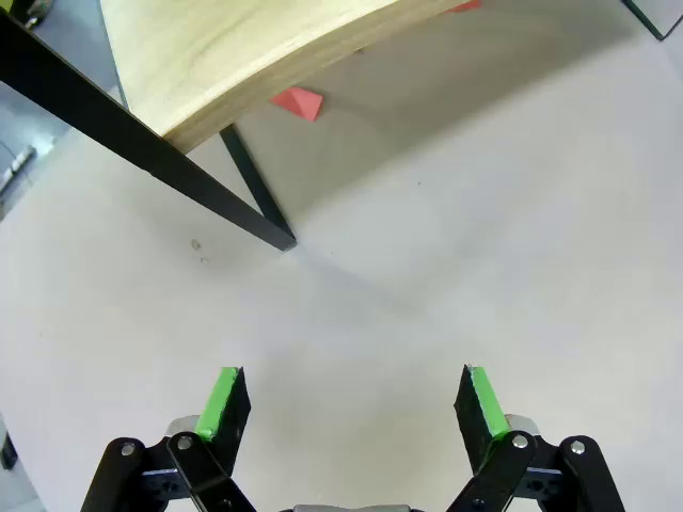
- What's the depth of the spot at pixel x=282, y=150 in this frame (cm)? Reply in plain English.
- Close to 26.1 centimeters.
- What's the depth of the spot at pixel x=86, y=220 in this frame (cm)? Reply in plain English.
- Close to 27.6 centimeters.
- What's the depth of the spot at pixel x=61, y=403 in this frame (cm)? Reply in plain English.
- Close to 25.8 centimeters.
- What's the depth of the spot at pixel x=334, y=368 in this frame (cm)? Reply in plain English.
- Close to 23.7 centimeters.
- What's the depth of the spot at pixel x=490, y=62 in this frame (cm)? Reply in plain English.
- Close to 25.3 centimeters.
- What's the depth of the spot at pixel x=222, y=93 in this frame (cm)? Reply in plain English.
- Close to 9.3 centimeters.
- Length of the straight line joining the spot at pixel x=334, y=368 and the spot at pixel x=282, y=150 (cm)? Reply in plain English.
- About 15.1 centimeters.
